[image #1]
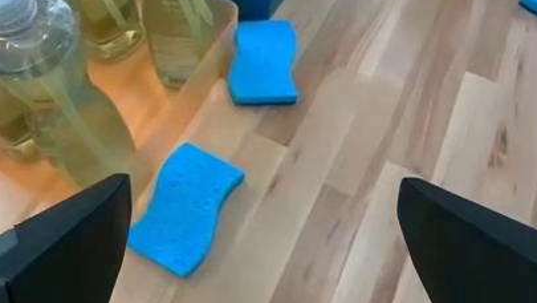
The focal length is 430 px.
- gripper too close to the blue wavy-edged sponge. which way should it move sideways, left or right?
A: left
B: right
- B
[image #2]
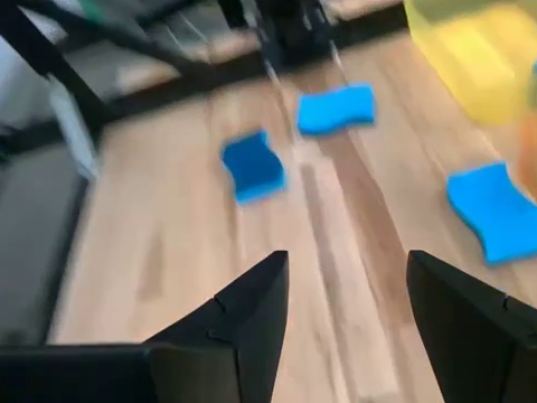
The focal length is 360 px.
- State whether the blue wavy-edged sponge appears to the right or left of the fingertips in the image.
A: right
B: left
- A
